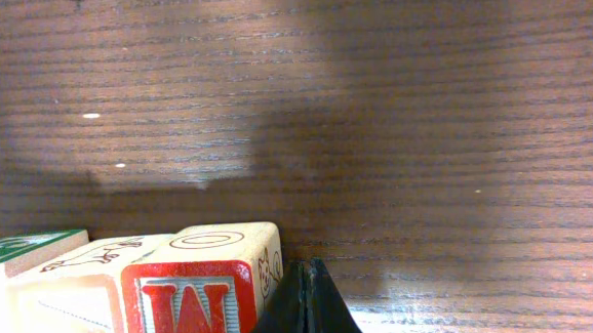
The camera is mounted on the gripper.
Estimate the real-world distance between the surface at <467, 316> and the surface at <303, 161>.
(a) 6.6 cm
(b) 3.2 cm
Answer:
(a)
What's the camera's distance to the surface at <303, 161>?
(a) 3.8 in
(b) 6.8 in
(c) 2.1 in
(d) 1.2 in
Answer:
(a)
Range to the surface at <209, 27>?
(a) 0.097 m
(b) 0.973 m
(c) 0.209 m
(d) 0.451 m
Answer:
(a)
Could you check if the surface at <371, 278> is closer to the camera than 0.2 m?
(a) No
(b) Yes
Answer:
(b)
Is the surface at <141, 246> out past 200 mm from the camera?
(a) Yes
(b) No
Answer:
(b)
